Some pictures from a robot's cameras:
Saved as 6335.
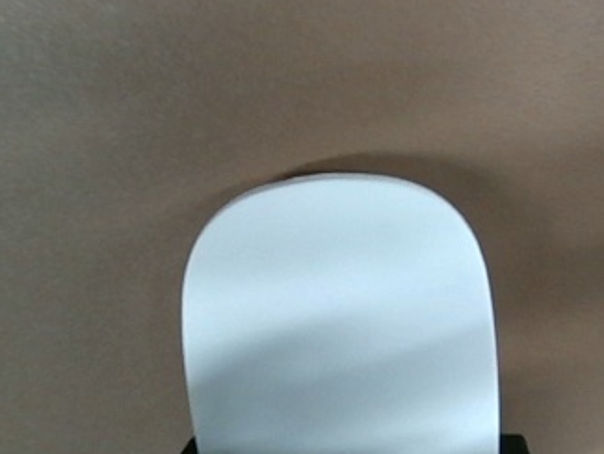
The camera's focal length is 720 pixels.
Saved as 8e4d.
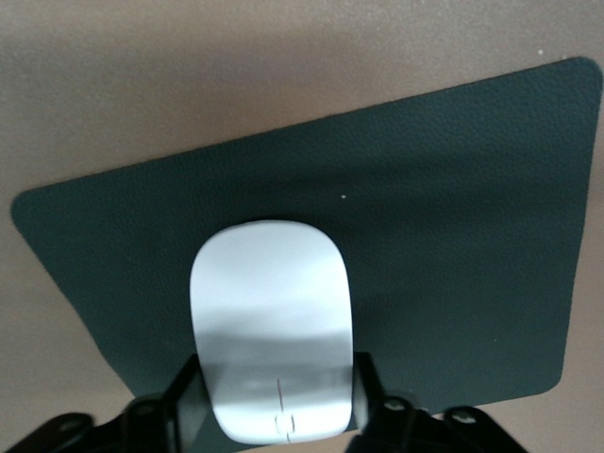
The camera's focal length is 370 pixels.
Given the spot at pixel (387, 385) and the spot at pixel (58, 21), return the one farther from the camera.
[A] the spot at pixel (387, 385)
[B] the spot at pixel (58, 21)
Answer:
[A]
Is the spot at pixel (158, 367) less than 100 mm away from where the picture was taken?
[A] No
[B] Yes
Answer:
[A]
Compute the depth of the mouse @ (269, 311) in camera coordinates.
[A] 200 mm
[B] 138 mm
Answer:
[B]
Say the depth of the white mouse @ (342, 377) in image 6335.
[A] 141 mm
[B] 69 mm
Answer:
[A]
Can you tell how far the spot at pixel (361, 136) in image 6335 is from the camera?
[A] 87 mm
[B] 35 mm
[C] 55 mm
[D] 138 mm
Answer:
[D]
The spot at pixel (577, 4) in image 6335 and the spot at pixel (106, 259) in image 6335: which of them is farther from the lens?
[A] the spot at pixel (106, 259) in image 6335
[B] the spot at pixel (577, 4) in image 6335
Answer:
[A]
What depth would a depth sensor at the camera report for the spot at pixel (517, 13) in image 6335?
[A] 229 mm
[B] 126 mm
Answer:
[B]
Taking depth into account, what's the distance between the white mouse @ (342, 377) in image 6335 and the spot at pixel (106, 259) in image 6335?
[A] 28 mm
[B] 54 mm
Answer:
[B]
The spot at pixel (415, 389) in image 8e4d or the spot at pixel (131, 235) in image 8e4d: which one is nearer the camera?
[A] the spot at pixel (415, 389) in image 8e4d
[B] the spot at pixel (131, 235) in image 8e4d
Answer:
[B]
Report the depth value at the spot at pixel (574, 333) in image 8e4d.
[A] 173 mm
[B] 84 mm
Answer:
[A]
